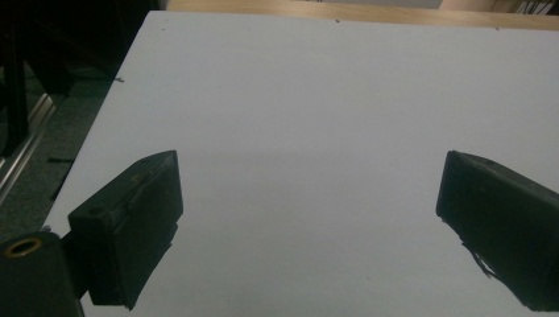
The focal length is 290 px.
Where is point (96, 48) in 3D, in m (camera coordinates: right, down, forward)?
(-0.731, -0.442, 1.136)

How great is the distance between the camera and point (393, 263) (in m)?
0.146

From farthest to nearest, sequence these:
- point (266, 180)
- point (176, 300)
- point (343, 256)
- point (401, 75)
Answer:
point (401, 75)
point (266, 180)
point (343, 256)
point (176, 300)

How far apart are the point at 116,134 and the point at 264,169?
0.330 feet

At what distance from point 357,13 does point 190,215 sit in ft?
1.187

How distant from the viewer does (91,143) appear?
0.180m

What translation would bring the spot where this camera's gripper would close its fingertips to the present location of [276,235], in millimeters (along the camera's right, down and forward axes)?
(-12, 38, 39)

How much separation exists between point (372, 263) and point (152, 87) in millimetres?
197

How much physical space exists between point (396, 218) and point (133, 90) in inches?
8.08

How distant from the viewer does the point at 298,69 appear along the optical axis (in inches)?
10.01

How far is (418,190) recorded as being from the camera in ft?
0.582

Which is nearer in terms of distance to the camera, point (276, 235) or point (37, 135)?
point (276, 235)

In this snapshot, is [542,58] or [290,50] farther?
[542,58]

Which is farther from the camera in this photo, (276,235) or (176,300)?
(276,235)

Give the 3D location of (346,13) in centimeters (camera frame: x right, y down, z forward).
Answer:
(9.0, -19.5, 38.4)

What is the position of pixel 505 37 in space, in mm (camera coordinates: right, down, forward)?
(265, -142, 333)

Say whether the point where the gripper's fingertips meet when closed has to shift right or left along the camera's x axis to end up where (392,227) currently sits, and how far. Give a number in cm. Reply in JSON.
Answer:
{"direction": "right", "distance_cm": 5.3}

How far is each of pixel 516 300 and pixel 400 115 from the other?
0.444ft

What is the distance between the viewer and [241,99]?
0.723 ft

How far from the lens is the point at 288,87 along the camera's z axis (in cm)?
23.5

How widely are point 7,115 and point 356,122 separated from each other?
1.207 m

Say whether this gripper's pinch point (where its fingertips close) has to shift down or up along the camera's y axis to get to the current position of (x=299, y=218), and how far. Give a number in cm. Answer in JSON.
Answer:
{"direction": "down", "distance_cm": 3.1}

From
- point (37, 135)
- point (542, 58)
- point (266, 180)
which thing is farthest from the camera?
point (37, 135)

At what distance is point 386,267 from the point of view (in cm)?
14.4

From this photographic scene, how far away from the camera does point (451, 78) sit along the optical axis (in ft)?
0.871

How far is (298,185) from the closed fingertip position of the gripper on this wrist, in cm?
6.3

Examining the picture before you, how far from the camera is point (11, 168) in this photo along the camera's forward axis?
3.068 ft
